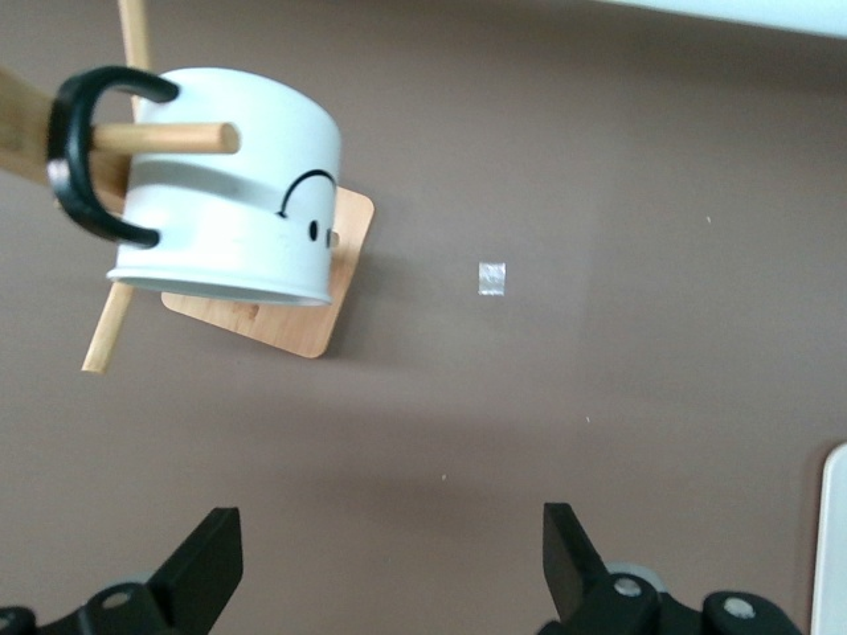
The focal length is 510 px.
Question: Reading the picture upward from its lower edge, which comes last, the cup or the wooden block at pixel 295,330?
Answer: the cup

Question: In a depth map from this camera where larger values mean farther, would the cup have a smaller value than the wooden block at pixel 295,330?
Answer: yes

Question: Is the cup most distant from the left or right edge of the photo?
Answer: right

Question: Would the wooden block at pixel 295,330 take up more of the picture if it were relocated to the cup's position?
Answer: yes

